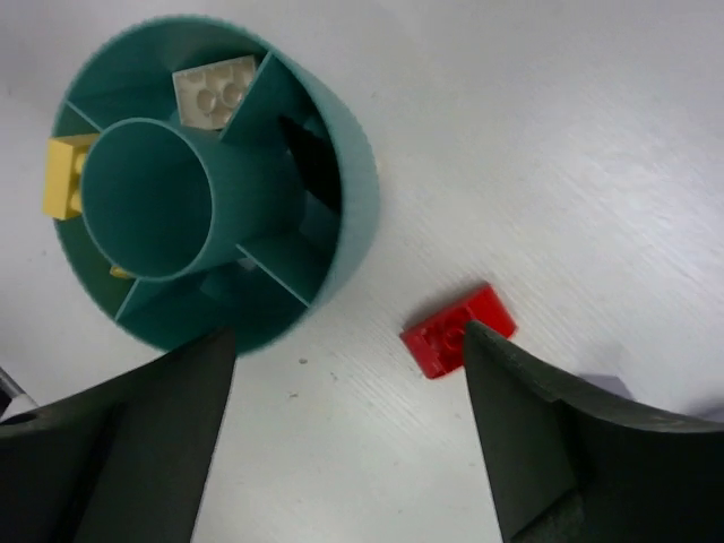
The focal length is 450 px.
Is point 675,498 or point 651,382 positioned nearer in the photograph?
point 675,498

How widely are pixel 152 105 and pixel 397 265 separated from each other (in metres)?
0.162

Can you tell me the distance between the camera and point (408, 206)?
0.869 ft

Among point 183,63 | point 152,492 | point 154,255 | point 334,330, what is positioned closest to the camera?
point 152,492

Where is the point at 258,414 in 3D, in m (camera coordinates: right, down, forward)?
(-0.075, 0.099, 0.318)

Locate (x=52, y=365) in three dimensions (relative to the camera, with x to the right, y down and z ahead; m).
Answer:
(-0.250, 0.073, 0.354)

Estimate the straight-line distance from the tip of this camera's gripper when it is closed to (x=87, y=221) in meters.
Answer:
0.117

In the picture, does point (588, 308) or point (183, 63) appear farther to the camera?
point (588, 308)

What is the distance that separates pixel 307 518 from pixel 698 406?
26.5 centimetres

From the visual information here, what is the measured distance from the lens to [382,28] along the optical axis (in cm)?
24.9

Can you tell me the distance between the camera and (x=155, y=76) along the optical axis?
0.221 metres

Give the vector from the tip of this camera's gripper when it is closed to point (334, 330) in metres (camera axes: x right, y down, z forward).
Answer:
(-0.014, 0.017, 0.142)

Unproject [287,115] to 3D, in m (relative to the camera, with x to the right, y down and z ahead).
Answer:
(-0.036, -0.075, 0.209)

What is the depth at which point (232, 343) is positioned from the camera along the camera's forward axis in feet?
0.474

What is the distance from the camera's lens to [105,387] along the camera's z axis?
0.302 ft

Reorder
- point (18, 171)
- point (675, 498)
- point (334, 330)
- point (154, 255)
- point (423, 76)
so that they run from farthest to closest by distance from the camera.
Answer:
point (18, 171)
point (334, 330)
point (423, 76)
point (154, 255)
point (675, 498)

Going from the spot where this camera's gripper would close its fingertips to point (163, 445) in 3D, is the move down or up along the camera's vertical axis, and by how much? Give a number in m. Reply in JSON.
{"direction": "down", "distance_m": 0.017}

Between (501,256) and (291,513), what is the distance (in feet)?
0.787

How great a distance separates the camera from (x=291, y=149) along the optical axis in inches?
8.52

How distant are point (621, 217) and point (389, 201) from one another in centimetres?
12.8

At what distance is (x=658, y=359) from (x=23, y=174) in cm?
44.0

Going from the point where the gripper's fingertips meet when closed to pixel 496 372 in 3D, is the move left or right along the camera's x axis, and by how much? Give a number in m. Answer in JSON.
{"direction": "right", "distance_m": 0.037}

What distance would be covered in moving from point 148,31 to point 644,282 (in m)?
0.273

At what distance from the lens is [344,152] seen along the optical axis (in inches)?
7.18

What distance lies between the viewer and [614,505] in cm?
6.1

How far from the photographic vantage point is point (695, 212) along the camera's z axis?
231 millimetres

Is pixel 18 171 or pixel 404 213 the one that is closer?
pixel 404 213
